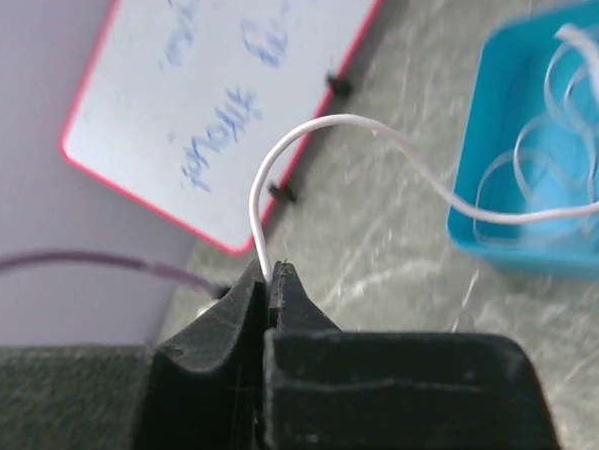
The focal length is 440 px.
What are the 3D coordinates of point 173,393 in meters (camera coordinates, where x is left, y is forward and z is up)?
(0.011, 0.038, -0.015)

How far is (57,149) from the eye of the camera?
0.629m

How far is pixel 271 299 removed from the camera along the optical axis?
10.5 centimetres

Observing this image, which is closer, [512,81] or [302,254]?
[512,81]

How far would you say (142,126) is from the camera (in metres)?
0.567

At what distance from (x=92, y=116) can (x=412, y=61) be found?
0.413m

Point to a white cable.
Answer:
(341,120)

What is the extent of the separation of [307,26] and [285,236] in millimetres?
258

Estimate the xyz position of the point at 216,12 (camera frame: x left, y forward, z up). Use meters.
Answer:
(0.102, 0.528, 0.261)

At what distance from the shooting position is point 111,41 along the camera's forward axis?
54.9 centimetres

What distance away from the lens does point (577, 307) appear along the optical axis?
0.297 meters

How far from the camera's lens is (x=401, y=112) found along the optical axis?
1.563 feet

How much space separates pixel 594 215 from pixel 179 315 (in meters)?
0.604

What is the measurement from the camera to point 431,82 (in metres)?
0.455

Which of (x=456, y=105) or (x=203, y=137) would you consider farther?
(x=203, y=137)

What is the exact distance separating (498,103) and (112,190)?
1.851 ft

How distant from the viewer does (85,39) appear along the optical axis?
2.023 ft
